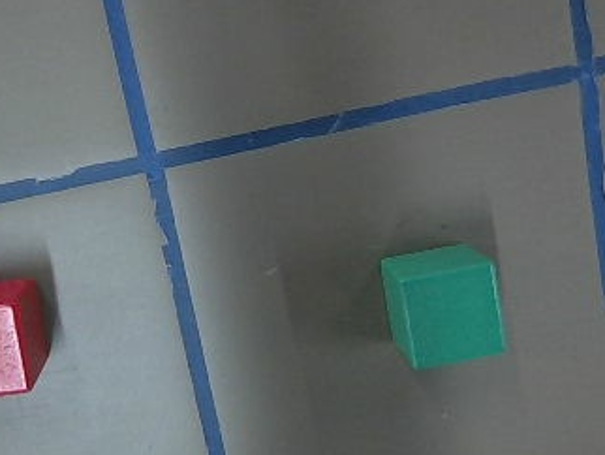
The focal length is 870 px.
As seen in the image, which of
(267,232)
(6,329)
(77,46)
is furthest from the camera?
(267,232)

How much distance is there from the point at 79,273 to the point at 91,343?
0.135ft

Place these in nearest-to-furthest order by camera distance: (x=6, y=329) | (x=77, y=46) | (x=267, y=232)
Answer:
(x=6, y=329) → (x=77, y=46) → (x=267, y=232)

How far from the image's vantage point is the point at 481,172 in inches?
19.63

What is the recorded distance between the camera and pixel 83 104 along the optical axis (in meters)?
0.465

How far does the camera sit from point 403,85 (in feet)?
1.589

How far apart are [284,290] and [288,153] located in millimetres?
78

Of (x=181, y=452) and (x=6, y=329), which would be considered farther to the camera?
(x=181, y=452)

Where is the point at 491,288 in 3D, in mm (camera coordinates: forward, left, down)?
(457, -96, 31)

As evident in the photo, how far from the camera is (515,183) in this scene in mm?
502

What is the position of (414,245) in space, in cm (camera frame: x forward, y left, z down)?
(50.2, -6.3, 1.0)

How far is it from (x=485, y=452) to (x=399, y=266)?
0.441 ft

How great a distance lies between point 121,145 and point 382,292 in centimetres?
16.9

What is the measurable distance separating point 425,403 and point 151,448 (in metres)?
0.163

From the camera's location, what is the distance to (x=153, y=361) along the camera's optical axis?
0.495 m

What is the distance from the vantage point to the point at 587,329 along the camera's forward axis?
1.716 ft

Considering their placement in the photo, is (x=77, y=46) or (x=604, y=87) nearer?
(x=77, y=46)

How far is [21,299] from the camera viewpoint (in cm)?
44.7

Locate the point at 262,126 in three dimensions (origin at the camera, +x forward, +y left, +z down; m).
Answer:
(0.479, 0.022, -0.055)

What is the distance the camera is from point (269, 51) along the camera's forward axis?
47.2 centimetres

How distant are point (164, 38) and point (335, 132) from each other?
0.349 ft

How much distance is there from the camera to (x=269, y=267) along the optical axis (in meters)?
0.494

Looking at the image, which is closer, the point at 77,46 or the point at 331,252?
the point at 77,46
